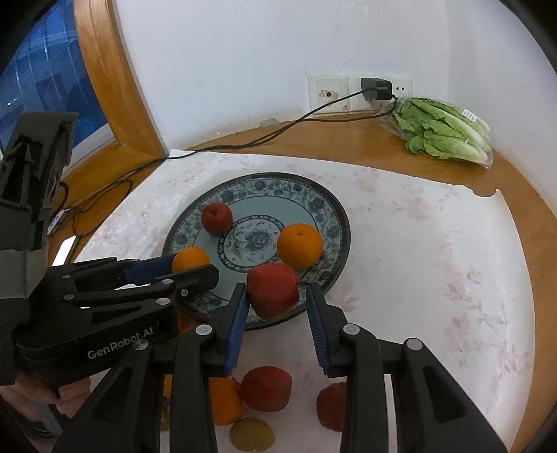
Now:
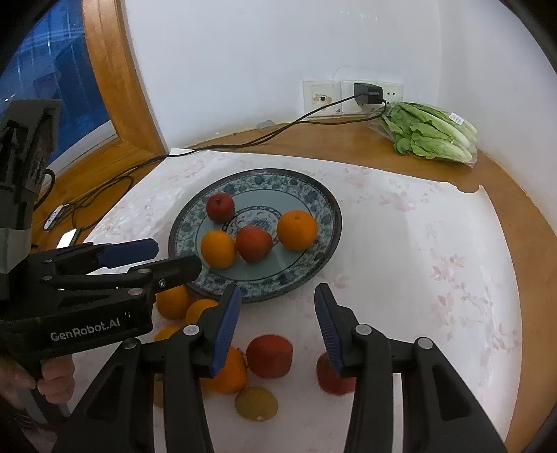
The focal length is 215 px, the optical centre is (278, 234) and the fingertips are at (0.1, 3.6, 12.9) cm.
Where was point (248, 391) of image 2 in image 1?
[244, 423]
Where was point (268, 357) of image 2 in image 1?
[265, 390]
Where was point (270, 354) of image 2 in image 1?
[267, 386]
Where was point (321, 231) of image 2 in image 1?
[328, 245]
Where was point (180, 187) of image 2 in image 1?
[178, 193]
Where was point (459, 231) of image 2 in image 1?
[475, 241]
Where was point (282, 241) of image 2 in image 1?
[283, 259]
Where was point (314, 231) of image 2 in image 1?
[319, 247]
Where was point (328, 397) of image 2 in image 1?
[328, 432]
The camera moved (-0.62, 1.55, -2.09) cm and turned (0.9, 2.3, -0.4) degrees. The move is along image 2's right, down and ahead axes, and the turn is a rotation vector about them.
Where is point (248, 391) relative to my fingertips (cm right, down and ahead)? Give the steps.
Same point in image 1: (244, 423)
Lens distortion: too large to triangulate
Depth ≈ 10.6 cm
Right of the camera ≈ -1.9 cm
Down from the camera ≈ 9.7 cm
From the fingertips = (right, down, depth) − fingertips = (-1.9, 9.7, 10.6) − (0.1, 3.6, 12.9) = (-2.0, 6.1, -2.3) cm
Between the fingers? no
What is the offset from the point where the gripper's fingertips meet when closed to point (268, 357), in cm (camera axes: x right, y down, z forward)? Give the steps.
Same point in image 1: (265, 390)
Lens distortion: too large to triangulate
Depth ≈ 11.6 cm
Right of the camera ≈ -0.6 cm
Down from the camera ≈ 7.5 cm
From the fingertips = (right, down, depth) − fingertips = (-0.6, 7.5, 11.6) − (0.1, 3.6, 12.9) = (-0.7, 3.9, -1.3) cm
Between the fingers? no
